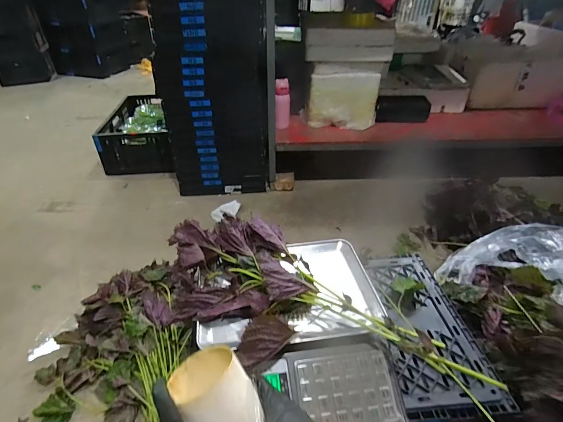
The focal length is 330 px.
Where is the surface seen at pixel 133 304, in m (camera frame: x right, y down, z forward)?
(-0.409, 0.259, 0.889)

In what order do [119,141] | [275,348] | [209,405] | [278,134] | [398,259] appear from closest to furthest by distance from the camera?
[209,405], [275,348], [398,259], [278,134], [119,141]

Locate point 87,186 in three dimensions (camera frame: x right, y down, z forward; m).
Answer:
(-0.924, -0.116, 1.520)

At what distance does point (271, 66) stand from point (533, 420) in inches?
47.35

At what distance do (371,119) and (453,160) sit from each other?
457mm

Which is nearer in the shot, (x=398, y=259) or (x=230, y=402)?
(x=230, y=402)

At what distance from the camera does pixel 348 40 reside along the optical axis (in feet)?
4.364

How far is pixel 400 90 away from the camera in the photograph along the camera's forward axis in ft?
5.218

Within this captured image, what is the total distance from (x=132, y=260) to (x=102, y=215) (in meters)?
0.332

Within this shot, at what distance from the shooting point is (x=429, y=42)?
1.752 meters

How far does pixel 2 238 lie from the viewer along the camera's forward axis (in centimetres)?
118.8

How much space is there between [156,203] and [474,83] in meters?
1.619

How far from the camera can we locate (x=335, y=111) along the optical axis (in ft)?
4.938

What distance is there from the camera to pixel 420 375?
0.656 meters

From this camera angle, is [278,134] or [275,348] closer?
[275,348]

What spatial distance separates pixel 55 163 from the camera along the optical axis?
5.590 ft

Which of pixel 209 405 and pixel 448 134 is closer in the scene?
pixel 209 405

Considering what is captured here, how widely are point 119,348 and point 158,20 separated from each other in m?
1.039

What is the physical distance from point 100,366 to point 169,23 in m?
1.085

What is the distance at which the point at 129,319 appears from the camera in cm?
87.6

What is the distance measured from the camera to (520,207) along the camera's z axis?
1.246m

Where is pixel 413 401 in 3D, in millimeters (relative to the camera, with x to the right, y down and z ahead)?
(238, 348, 621)

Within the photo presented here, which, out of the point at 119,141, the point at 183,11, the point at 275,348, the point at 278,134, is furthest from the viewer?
the point at 119,141
